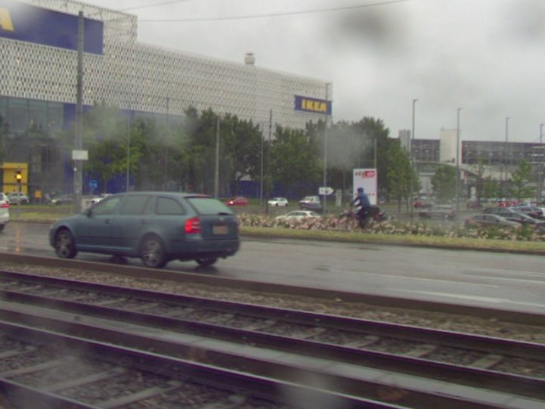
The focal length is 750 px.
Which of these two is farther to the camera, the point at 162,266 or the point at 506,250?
the point at 506,250

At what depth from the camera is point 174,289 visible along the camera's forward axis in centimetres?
1245

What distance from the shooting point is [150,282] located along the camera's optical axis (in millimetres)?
12761

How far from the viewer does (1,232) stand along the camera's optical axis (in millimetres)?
24493

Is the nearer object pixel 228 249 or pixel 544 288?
pixel 228 249

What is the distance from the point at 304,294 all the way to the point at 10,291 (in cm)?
525

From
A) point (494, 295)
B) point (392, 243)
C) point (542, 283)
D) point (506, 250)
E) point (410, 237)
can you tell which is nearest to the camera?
point (494, 295)

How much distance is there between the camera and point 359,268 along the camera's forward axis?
1829 cm

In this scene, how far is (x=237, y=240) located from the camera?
1317cm

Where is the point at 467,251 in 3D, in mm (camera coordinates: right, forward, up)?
(5880, 24785, -1377)

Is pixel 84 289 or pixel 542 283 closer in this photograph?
pixel 84 289

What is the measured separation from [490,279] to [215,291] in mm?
6417

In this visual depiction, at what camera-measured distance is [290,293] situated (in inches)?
444

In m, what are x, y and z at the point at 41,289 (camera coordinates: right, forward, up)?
(-3.88, 12.34, -1.41)

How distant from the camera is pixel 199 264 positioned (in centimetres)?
1345

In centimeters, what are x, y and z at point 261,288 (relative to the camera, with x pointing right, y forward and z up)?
(-20, 1175, -125)

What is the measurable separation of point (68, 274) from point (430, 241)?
19674 mm

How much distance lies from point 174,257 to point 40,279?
2574 mm

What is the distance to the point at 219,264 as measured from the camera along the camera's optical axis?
13.2 meters

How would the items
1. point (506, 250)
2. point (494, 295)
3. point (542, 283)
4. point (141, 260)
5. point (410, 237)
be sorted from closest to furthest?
point (494, 295) < point (141, 260) < point (542, 283) < point (506, 250) < point (410, 237)

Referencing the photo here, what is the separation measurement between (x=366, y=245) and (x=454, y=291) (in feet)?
44.3

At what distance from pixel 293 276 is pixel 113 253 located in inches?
138

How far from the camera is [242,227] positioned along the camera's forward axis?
13.3m
